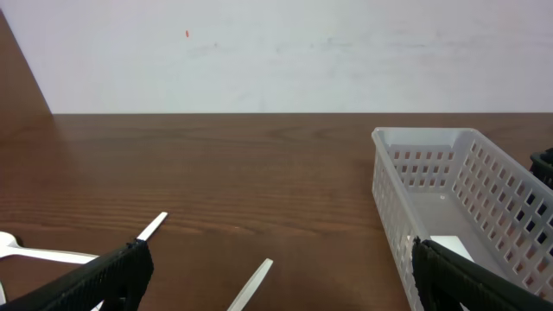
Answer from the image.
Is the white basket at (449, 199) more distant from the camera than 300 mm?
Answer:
Yes
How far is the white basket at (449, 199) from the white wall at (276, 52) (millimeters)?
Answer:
Approx. 397 mm
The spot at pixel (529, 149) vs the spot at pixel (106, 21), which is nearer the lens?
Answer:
The spot at pixel (529, 149)
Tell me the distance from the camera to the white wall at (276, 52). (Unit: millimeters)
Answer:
Approx. 556 mm
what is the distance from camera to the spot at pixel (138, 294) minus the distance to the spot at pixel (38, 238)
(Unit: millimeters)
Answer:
Approx. -238 mm
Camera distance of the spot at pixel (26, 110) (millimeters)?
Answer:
Approx. 597 mm
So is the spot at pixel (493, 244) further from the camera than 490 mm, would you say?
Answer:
No
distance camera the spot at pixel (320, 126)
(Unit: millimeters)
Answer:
Approx. 561 mm
